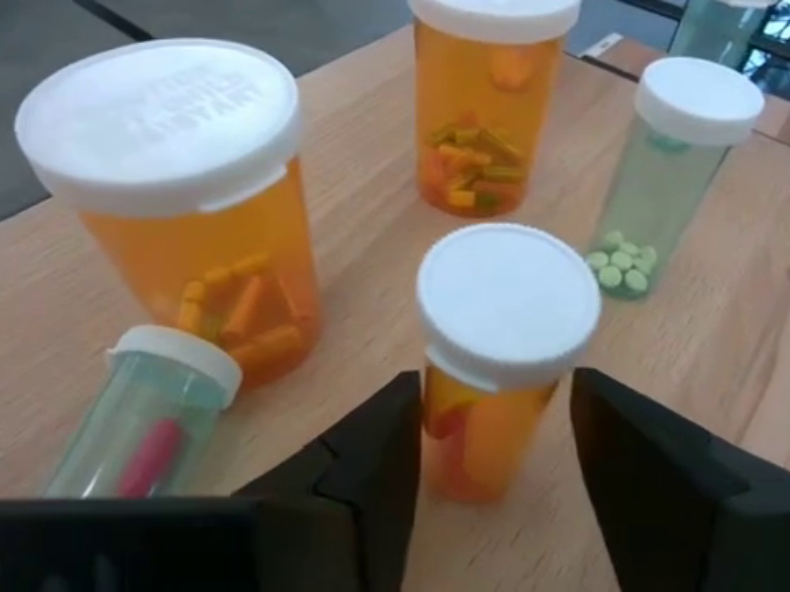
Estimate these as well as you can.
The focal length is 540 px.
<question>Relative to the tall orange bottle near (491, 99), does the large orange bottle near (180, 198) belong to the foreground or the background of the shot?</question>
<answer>the foreground</answer>
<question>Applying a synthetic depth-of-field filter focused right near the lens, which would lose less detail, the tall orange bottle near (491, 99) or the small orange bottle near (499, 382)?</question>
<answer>the small orange bottle</answer>
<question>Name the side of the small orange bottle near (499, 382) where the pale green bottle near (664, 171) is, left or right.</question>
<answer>right</answer>
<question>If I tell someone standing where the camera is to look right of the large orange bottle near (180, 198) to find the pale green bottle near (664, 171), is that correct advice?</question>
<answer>yes</answer>
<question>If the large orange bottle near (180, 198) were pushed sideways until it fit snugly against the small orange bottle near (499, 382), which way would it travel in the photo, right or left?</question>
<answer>right</answer>
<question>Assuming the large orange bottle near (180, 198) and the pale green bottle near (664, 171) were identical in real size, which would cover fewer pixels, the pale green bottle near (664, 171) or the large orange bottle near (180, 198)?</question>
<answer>the pale green bottle</answer>
